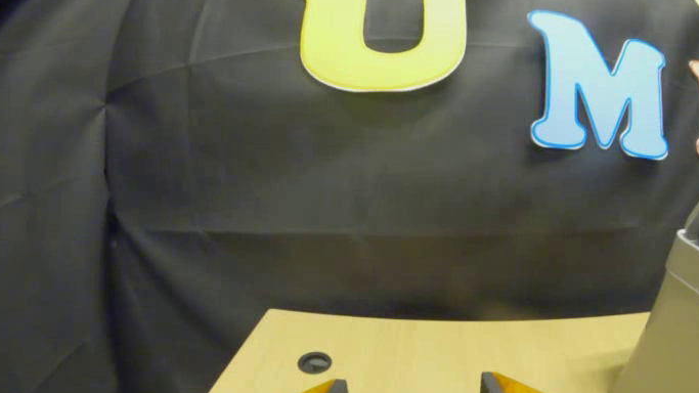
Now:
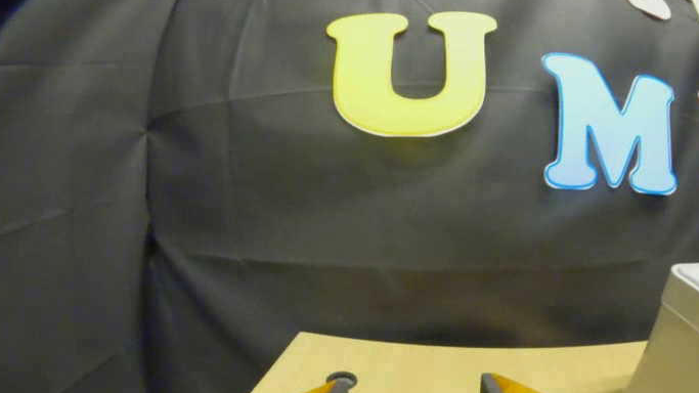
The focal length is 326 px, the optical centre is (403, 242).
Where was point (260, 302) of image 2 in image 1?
[226, 278]
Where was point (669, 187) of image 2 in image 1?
[661, 152]
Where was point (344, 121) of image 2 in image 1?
[312, 77]
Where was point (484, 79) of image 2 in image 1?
[465, 33]
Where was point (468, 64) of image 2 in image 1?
[447, 18]
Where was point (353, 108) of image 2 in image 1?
[322, 64]
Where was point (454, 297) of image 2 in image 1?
[434, 266]
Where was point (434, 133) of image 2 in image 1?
[410, 87]
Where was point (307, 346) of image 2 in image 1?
[278, 324]
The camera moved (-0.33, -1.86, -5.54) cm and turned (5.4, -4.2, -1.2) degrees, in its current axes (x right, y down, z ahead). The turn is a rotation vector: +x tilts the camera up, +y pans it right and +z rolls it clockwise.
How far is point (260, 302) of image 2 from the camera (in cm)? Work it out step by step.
In image 1: (226, 278)
Lens distortion: too large to triangulate
Depth by eye ≈ 71.6 cm
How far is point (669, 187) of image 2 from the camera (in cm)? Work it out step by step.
In image 1: (661, 152)
Lens distortion: too large to triangulate
Depth by eye ≈ 58.1 cm
